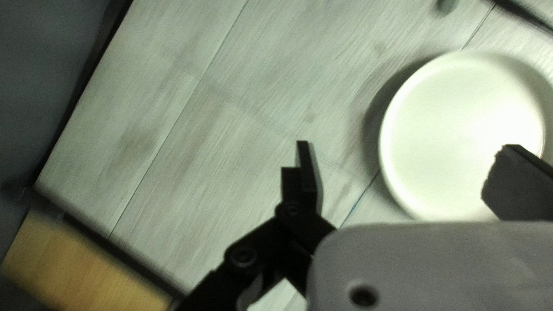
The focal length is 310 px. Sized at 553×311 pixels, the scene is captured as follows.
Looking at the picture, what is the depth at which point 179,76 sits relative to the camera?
0.465m

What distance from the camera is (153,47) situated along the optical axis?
18.32 inches

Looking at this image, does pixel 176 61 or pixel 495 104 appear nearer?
pixel 495 104

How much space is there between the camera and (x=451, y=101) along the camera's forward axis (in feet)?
1.321

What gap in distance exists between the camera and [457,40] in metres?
0.422

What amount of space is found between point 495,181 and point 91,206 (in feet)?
1.773

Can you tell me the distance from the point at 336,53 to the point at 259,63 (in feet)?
0.358

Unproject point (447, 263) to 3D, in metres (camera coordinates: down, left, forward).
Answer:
(0.025, -0.039, 0.071)

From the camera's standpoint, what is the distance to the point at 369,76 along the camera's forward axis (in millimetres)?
433

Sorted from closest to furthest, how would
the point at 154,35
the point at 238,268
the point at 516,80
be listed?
the point at 238,268 < the point at 516,80 < the point at 154,35

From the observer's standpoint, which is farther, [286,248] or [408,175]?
[408,175]

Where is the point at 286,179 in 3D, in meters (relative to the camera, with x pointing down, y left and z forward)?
(0.010, -0.005, 0.129)

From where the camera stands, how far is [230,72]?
1.495 ft

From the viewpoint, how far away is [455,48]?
1.388 ft

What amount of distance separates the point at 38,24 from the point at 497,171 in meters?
0.487

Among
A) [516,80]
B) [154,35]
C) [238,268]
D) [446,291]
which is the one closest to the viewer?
[446,291]

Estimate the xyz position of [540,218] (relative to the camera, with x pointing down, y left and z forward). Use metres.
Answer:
(0.024, -0.100, 0.117)

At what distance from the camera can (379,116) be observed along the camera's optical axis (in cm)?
43.5

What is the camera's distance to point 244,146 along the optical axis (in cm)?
46.4

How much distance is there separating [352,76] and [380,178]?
0.151 metres

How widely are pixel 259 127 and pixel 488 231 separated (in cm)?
39.2

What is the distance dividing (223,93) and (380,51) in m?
0.231

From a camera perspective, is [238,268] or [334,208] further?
[334,208]
